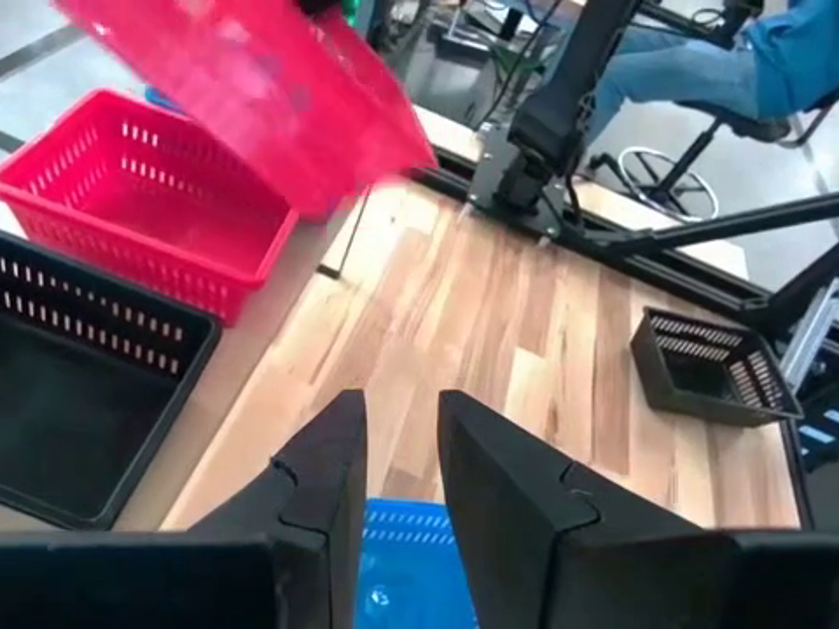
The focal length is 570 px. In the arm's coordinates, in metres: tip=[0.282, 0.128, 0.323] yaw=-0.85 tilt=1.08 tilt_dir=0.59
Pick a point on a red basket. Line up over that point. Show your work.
Red basket: pixel (128, 191)
Going straight down, the gripper lands: below the image
Error right in the image ≈ -0.133 m
Error up in the image ≈ 0.268 m
Image right, in the arm's axes = (cos(yaw), sin(yaw)) = (cos(-0.85), sin(-0.85)) = (0.660, -0.751)
Image up, in the arm's axes = (-sin(yaw), cos(yaw)) = (0.751, 0.660)
Move = error right × image right + error up × image up = -0.133 × (0.660, -0.751) + 0.268 × (0.751, 0.660) = (0.113, 0.277) m
New position = tip + move = (0.282, 0.128) + (0.113, 0.277) = (0.395, 0.405) m
Length of the move = √(0.113² + 0.277²) = 0.299 m
Lined up before the move (within 0.02 m)? 0.299 ≥ 0.02, so no
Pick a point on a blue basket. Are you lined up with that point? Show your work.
Blue basket: pixel (415, 596)
Going straight down, the gripper lands: below the image
Error right in the image ≈ 0.120 m
Error up in the image ≈ 0.065 m
Image right, in the arm's axes = (cos(yaw), sin(yaw)) = (cos(-0.85), sin(-0.85)) = (0.660, -0.751)
Image up, in the arm's axes = (-sin(yaw), cos(yaw)) = (0.751, 0.660)
Move = error right × image right + error up × image up = 0.120 × (0.660, -0.751) + 0.065 × (0.751, 0.660) = (0.128, -0.047) m
New position = tip + move = (0.282, 0.128) + (0.128, -0.047) = (0.410, 0.081) m
Length of the move = √(0.128² + (-0.047)²) = 0.136 m
Lined up (within 0.02 m)? 0.136 ≥ 0.02, so no
